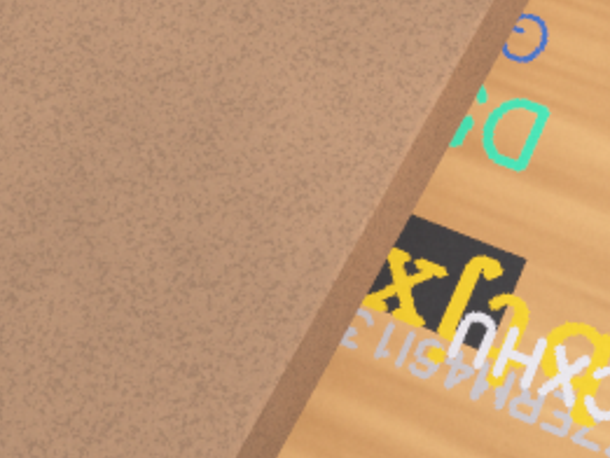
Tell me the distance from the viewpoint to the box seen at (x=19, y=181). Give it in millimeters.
210
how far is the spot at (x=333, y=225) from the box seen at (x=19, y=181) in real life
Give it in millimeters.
51
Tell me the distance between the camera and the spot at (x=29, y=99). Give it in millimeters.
216
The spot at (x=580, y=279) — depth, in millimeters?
219
